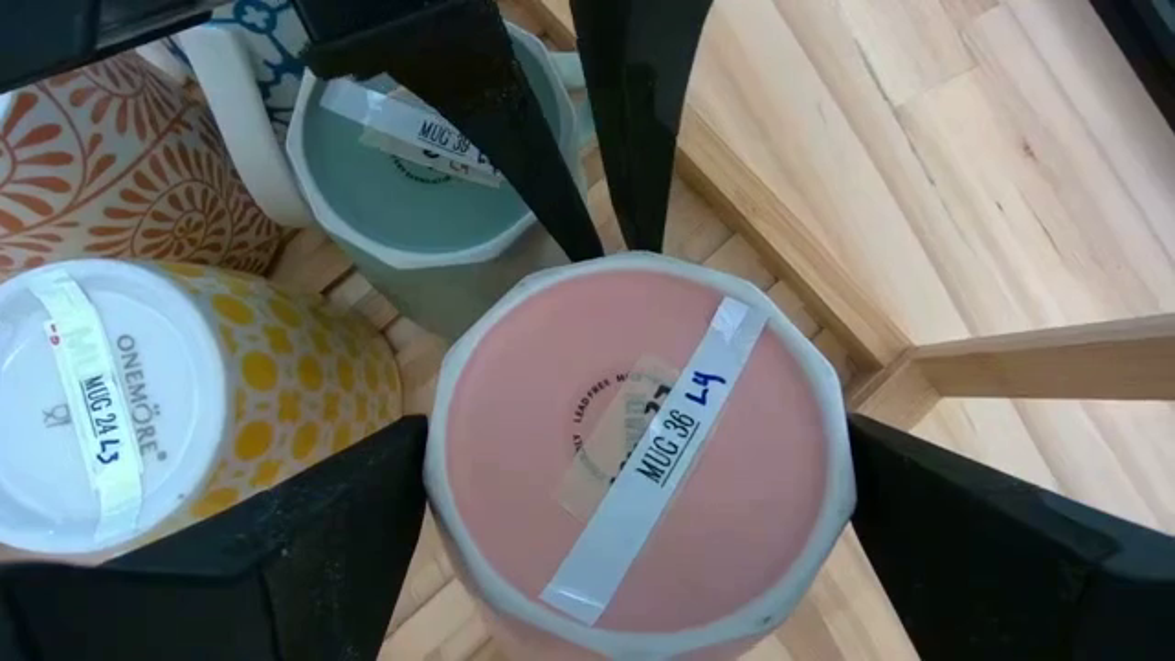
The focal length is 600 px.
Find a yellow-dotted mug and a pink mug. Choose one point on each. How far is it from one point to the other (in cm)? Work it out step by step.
Yellow-dotted mug: pixel (166, 414), depth ≈ 13.2 cm
Pink mug: pixel (639, 450), depth ≈ 10.0 cm
Difference in the image plane ≈ 10.3 cm
Depth difference = 13.2 - 10.0 = 3.2 cm
Total distance = sqrt(difference in the image plane^2 + depth difference^2) = sqrt(10.3^2 + 3.2^2) = 10.8 cm
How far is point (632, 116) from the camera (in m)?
0.116
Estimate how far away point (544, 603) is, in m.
0.090
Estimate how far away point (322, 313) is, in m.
0.189
